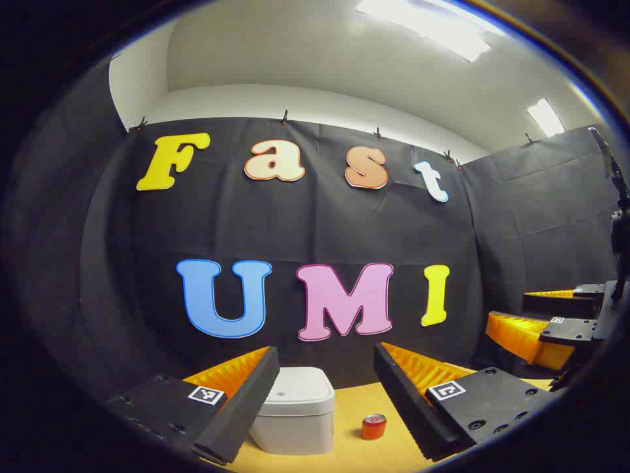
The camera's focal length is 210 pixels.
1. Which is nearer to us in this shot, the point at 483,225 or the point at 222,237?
point at 222,237
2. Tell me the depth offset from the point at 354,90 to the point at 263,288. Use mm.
-1149
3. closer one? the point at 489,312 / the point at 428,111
point at 489,312
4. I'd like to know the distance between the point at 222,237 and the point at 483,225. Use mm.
1197
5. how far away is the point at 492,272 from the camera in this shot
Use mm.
743
